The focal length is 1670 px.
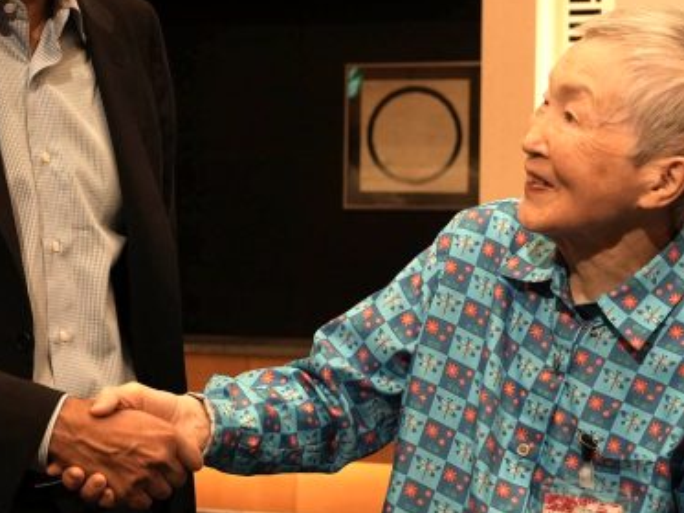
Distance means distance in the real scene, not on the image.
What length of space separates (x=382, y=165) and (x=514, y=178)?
2.25 meters

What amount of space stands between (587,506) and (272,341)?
5.12 m

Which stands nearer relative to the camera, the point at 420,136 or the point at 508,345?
the point at 508,345

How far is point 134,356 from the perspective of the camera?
1.95m

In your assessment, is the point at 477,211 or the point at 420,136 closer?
the point at 477,211

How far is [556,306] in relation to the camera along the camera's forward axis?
185cm

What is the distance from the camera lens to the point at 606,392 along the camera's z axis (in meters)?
1.80

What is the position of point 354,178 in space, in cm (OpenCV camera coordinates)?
(5, -32, 677)

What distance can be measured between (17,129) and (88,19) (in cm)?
20

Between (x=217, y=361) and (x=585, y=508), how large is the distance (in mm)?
5175

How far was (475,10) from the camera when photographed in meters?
6.48

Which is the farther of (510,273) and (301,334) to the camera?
(301,334)

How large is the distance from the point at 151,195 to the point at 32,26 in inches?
9.6

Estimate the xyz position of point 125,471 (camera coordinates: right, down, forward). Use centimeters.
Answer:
(-23, 23, 180)

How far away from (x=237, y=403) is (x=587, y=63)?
55 centimetres

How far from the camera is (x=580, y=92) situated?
6.04 feet

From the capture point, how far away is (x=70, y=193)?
1.89 metres

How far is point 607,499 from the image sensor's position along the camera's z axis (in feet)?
5.82

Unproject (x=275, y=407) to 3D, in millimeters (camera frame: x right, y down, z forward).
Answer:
(-76, 173, 1920)

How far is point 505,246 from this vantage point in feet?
6.22

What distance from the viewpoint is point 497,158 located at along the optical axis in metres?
4.52
